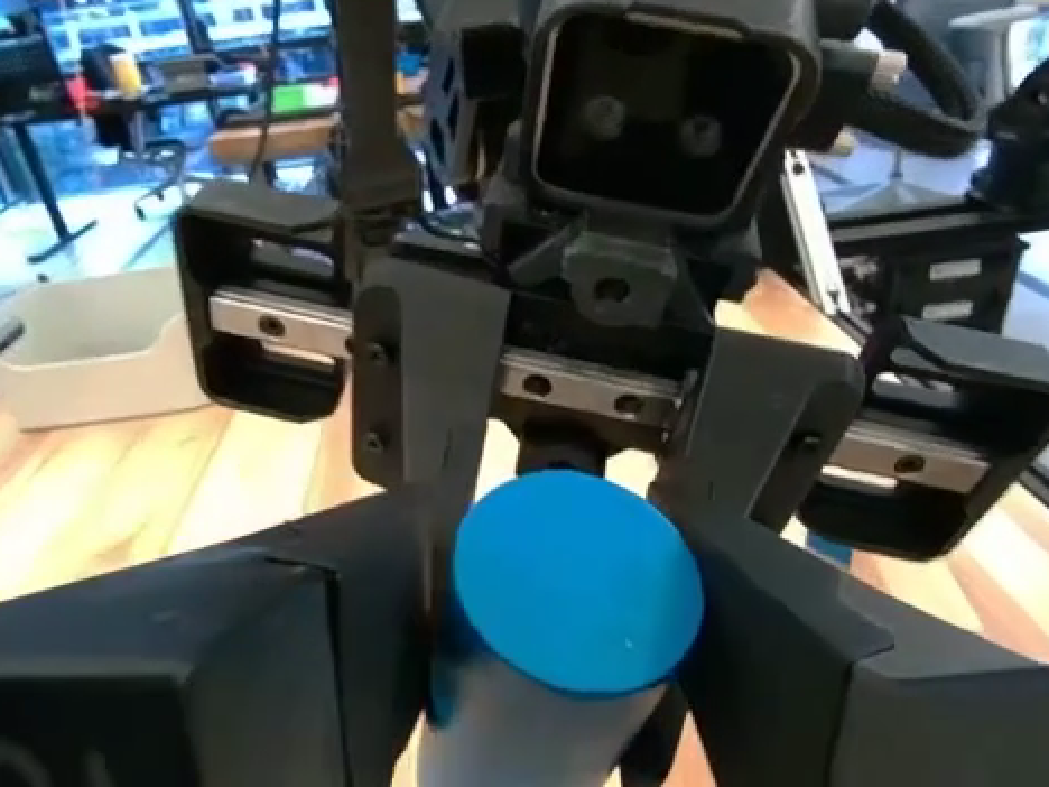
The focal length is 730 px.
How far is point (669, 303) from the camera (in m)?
0.150
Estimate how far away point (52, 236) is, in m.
3.825
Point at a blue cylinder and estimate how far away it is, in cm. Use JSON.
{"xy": [577, 608], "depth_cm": 7.9}
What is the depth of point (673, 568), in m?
0.086
